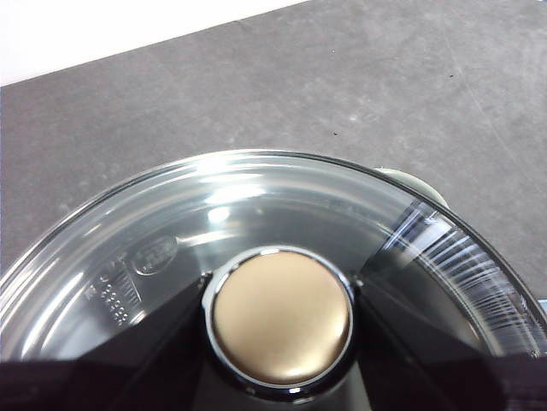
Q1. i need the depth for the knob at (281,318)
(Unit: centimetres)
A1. The depth is 10.0 centimetres.

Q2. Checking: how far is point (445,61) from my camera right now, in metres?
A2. The depth is 0.580 metres.

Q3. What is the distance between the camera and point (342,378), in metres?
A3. It's roughly 0.097 metres from the lens.

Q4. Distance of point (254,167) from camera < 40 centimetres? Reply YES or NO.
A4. YES

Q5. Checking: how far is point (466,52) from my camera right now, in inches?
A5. It's about 23.6 inches away.

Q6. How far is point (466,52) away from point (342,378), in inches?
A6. They're about 25.0 inches apart.

